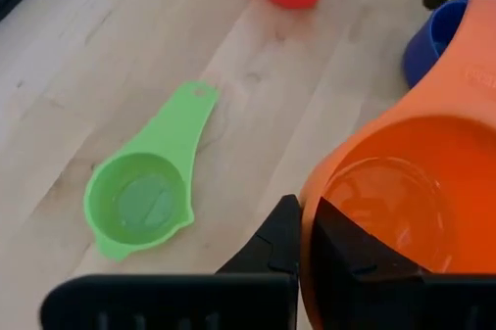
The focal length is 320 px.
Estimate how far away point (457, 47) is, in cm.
10.1
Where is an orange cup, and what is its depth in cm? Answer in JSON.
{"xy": [446, 178], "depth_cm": 11.8}
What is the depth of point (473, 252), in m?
0.114
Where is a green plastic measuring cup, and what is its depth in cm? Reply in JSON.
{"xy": [136, 199], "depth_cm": 23.1}
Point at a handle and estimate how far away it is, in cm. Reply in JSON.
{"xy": [169, 137], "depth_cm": 22.1}
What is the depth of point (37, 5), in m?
0.259
